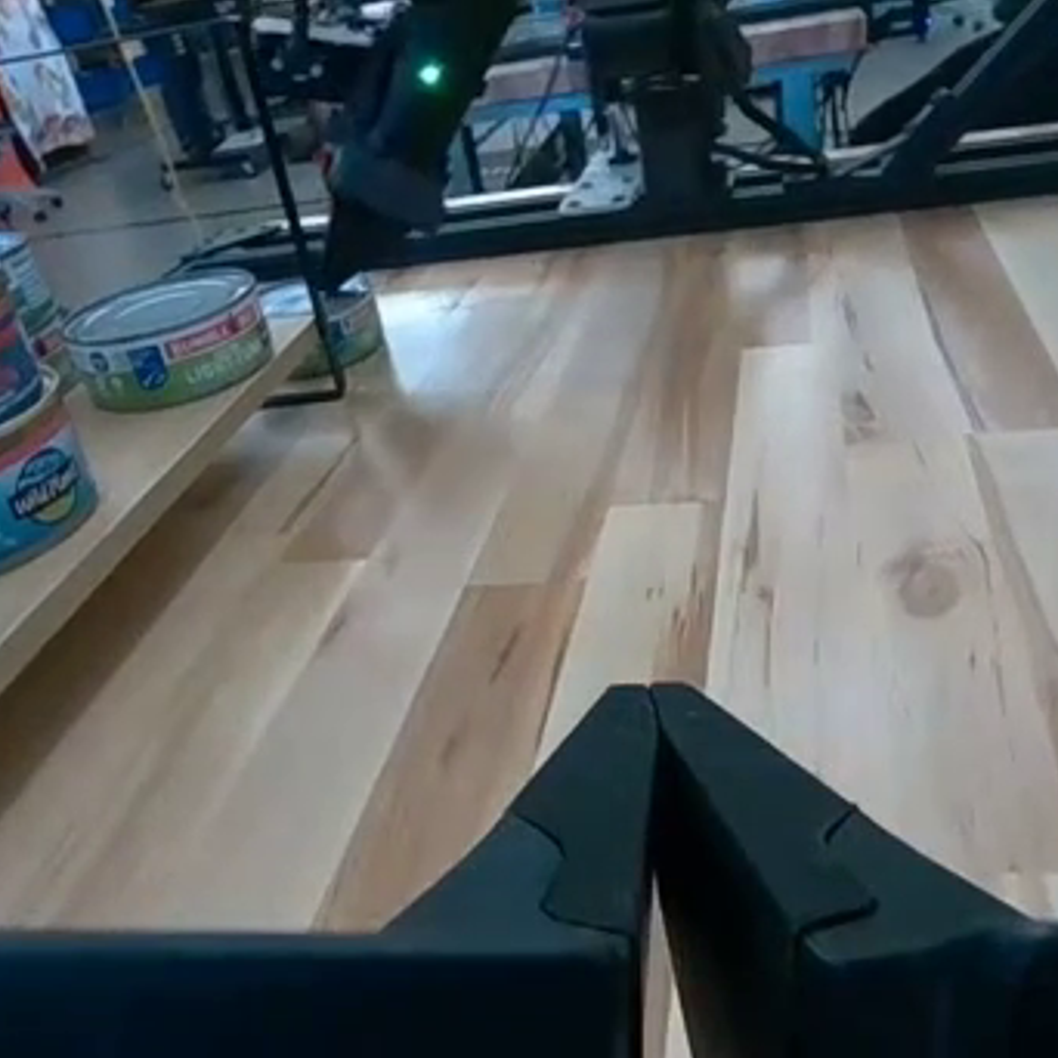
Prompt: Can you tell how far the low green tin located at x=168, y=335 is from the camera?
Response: 16.2 in.

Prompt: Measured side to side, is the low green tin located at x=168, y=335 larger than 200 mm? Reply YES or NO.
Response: NO.

